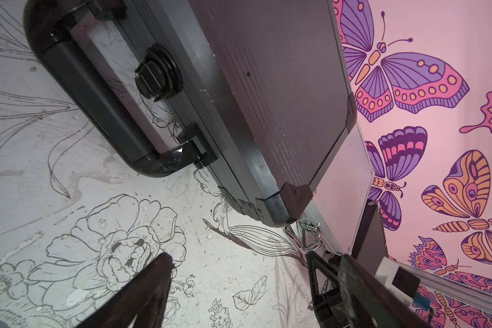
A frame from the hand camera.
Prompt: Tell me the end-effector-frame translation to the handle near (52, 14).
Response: left 132 millimetres / up 112 millimetres / forward 84 millimetres

